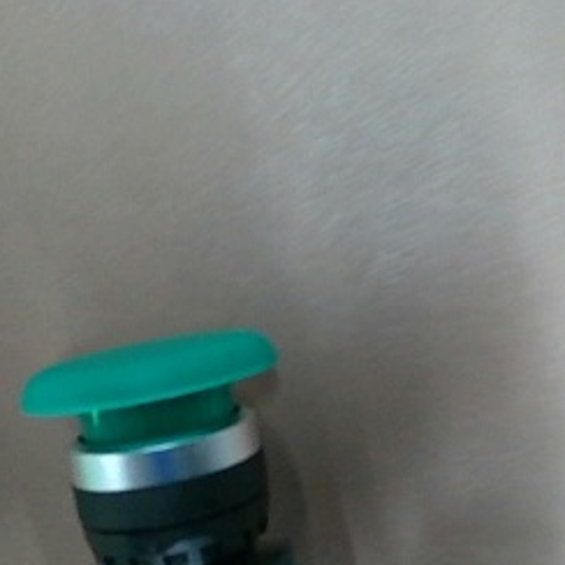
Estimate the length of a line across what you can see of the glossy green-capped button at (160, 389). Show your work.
Physical size ~ 3.4 cm
Edges: (27, 413), (262, 371)
Size in pixels = sqrt((262 - 27)**2 + (413 - 371)**2) = 239 px
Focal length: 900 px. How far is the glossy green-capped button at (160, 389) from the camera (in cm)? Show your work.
Distance from the camera = focal length * physical size / size in pixels = 900 * 3.4 / 239 = 12.8 cm
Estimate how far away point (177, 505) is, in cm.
12.4
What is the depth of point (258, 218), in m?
0.157
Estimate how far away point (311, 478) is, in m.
0.161
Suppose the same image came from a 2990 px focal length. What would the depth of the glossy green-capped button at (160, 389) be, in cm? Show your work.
Distance from the camera = focal length * physical size / size in pixels = 2990 * 3.4 / 239 = 42.5 cm
